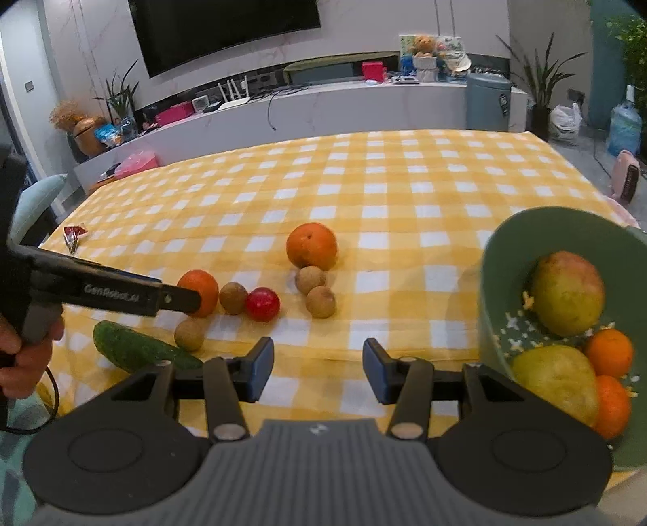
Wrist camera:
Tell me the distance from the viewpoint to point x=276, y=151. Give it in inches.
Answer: Approx. 21.6 inches
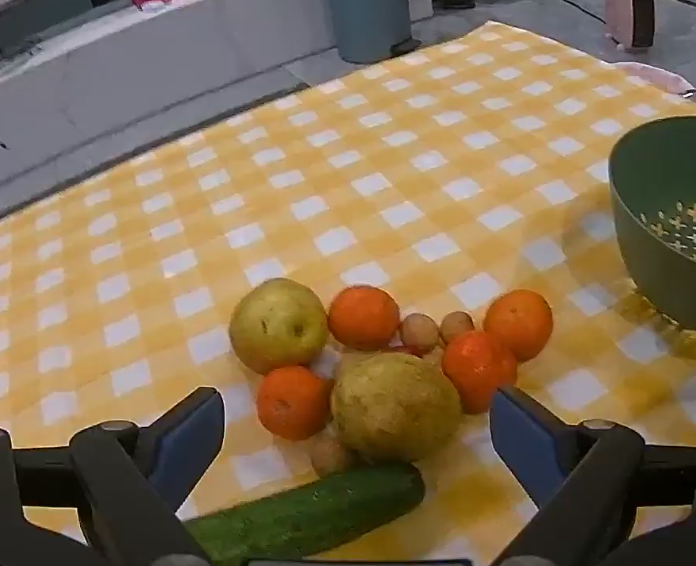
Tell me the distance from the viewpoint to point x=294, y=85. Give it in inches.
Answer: Approx. 68.9 inches
